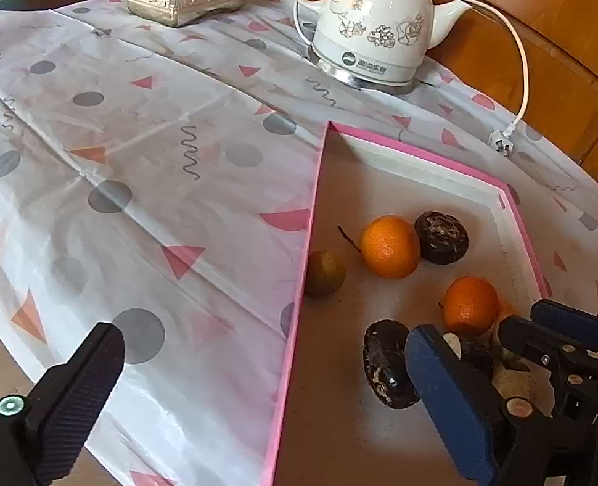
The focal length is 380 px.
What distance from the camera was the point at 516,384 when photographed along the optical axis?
18.1 cm

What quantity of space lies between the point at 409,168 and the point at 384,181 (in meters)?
0.03

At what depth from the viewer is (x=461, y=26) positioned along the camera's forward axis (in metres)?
0.46

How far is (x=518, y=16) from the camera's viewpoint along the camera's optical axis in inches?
15.87

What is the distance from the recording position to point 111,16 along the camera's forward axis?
440 mm

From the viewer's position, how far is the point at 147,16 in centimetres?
45.2

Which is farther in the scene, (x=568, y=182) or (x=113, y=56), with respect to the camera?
(x=568, y=182)

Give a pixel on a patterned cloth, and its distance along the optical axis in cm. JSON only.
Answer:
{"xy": [119, 160], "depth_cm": 25.3}

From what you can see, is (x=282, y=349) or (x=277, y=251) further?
(x=277, y=251)

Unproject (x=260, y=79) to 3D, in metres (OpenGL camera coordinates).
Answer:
(-0.040, 0.177, -0.385)

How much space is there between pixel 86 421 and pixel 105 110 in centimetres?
29.2

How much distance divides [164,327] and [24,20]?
0.53 metres

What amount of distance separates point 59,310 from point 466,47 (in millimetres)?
589

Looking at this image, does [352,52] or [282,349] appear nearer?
[282,349]

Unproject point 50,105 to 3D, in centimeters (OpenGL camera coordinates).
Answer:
(-22.5, 12.4, -27.5)

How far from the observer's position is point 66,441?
6.5cm

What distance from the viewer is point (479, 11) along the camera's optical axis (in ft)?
1.42

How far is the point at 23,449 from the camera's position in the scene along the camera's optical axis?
0.174ft
